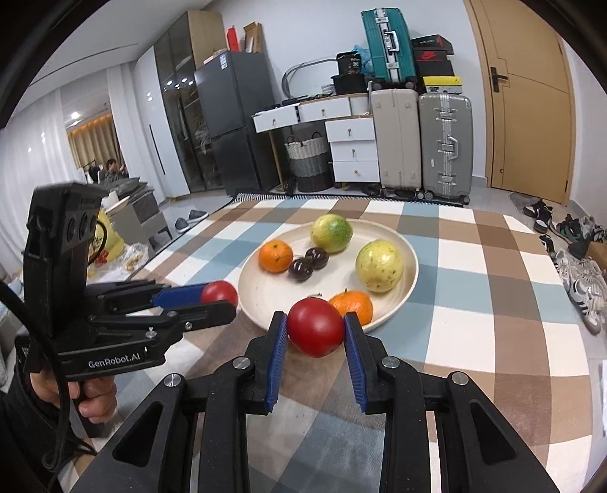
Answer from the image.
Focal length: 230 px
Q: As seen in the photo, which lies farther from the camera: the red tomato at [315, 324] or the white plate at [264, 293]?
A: My answer is the white plate.
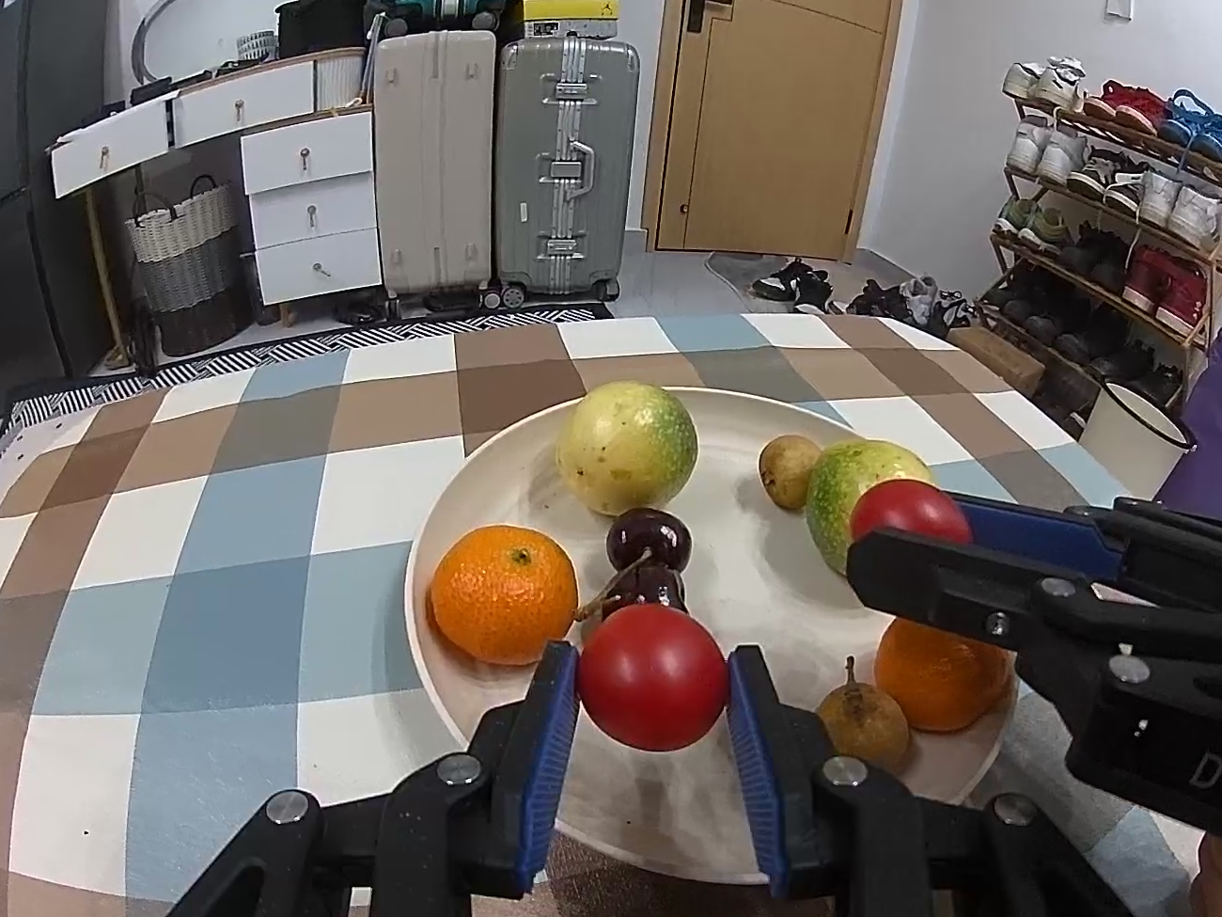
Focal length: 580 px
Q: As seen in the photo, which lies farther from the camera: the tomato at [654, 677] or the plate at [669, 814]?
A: My answer is the plate.
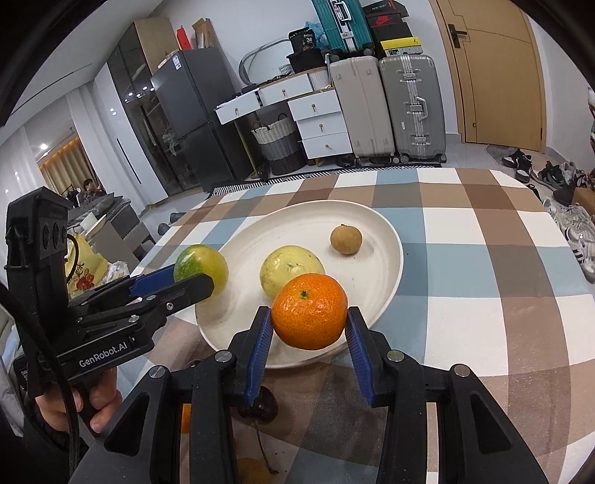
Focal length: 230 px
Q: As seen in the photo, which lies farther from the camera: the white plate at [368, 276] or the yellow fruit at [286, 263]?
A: My answer is the white plate.
